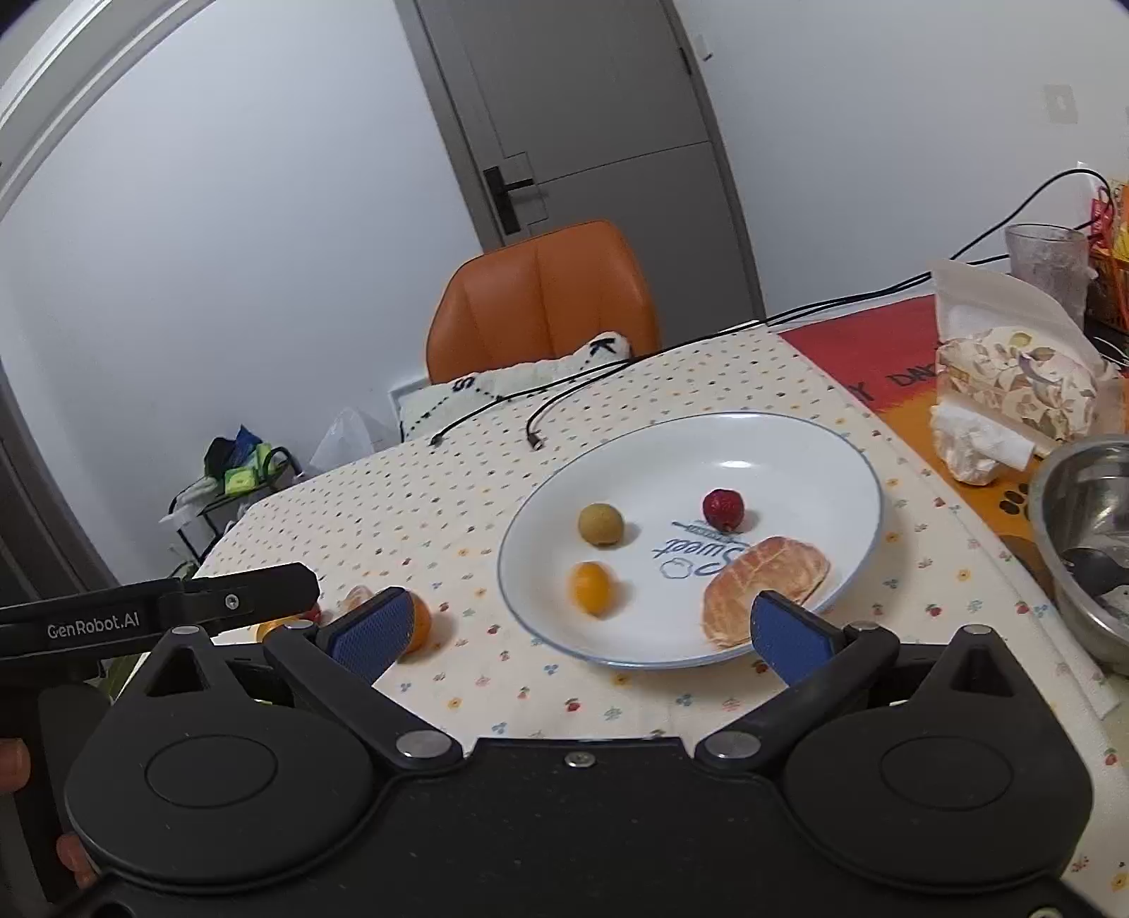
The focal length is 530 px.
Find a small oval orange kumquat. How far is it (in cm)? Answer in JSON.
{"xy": [590, 587], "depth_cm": 26.8}
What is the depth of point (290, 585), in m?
0.19
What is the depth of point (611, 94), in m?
1.41
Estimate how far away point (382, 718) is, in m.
0.06
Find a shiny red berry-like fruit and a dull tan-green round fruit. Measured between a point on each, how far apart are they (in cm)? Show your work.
Shiny red berry-like fruit: at (722, 509), depth ~ 28.7 cm
Dull tan-green round fruit: at (600, 522), depth ~ 30.8 cm
Difference in the image plane ~ 6.8 cm
Depth difference = 30.8 - 28.7 = 2.1 cm
Total distance = sqrt(difference in the image plane**2 + depth difference**2) = sqrt(6.8**2 + 2.1**2) = 7.1 cm
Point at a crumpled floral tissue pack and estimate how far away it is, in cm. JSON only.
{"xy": [1017, 381], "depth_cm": 24.6}
